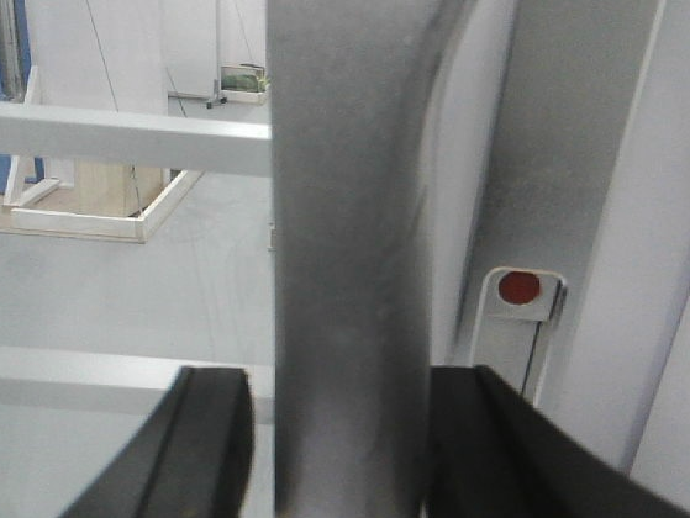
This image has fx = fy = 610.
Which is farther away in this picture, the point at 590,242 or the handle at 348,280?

The point at 590,242.

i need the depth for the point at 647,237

About 233 mm.

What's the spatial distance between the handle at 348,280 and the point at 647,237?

About 189 mm.

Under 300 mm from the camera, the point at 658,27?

Yes.

